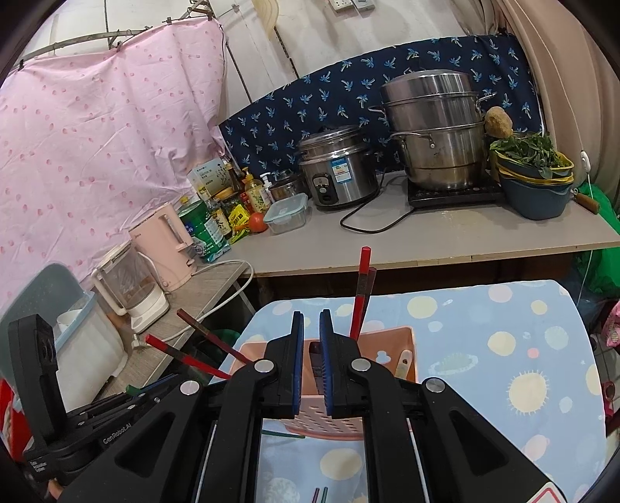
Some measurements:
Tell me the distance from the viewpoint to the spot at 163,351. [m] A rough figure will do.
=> 0.17 meters
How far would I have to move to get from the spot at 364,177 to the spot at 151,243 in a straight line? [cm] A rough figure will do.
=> 70 centimeters
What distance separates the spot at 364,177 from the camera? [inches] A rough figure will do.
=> 29 inches
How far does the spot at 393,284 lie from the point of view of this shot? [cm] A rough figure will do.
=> 52 centimeters
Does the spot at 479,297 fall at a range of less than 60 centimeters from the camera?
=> yes
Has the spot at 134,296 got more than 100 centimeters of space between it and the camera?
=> no
